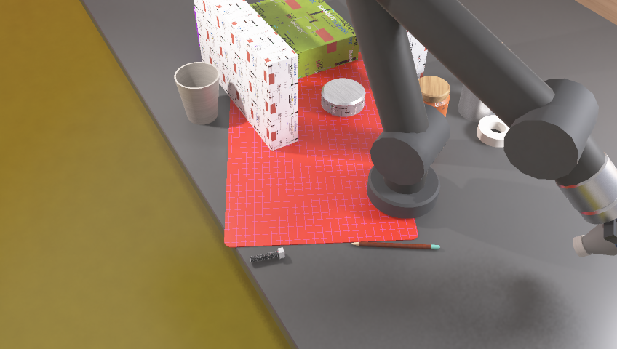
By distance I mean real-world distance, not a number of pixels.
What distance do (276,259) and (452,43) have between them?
1.360ft

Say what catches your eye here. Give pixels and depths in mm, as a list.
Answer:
- bolt (268, 255): 941 mm
- box (311, 33): 1274 mm

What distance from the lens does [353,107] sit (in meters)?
1.169

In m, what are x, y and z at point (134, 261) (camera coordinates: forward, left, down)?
(1.900, 0.536, 0.267)

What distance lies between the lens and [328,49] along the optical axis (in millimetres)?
1260

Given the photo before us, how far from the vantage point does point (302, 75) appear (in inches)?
50.02

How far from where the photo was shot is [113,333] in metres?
1.725

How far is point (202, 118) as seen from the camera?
1156mm

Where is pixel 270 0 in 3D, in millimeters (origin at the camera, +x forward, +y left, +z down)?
(1365, 84, -385)

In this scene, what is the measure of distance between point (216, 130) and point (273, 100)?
0.557 feet

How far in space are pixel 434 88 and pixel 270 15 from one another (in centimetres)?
46.3

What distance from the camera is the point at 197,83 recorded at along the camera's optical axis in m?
1.174

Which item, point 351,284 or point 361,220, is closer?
point 351,284

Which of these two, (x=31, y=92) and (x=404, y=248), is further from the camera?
(x=31, y=92)

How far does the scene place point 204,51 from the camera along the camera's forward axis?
127.1 centimetres

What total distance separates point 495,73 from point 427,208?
0.301 metres

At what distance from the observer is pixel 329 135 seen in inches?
45.24

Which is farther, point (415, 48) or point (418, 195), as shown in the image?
point (415, 48)
